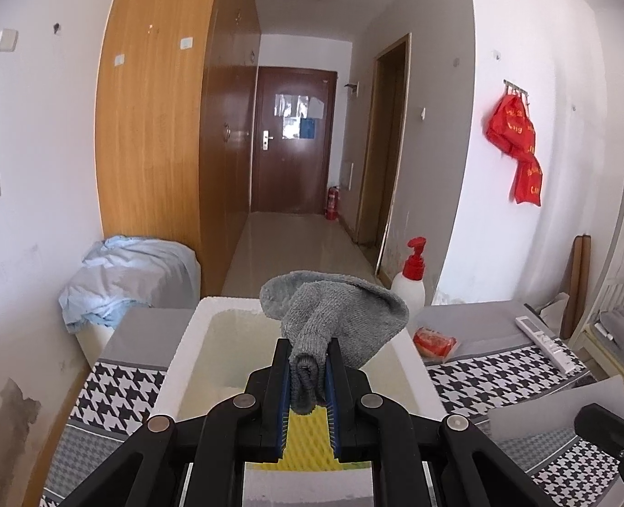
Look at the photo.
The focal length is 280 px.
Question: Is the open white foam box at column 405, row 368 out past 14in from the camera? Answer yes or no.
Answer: no

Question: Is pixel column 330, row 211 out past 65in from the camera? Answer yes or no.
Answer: yes

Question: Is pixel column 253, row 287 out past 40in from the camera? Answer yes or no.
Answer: yes

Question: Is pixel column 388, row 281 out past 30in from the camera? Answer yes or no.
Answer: yes

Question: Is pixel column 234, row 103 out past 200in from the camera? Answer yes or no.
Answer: no

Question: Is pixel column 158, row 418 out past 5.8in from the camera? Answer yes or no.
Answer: no

